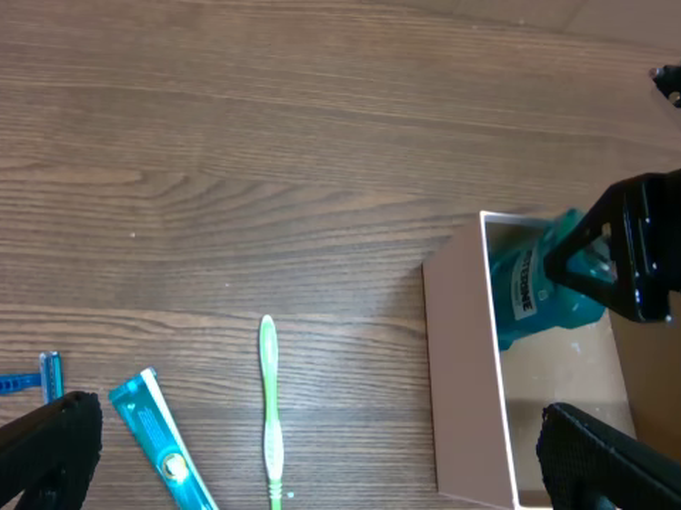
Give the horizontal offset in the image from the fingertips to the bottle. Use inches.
Right 5.7 in.
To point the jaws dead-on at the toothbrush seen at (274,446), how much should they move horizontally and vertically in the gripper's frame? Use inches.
Left 1.2 in / down 7.5 in.
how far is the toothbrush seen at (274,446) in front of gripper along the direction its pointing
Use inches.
Roughly 6.3 in.
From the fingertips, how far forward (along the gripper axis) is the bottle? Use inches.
Roughly 7.2 in.
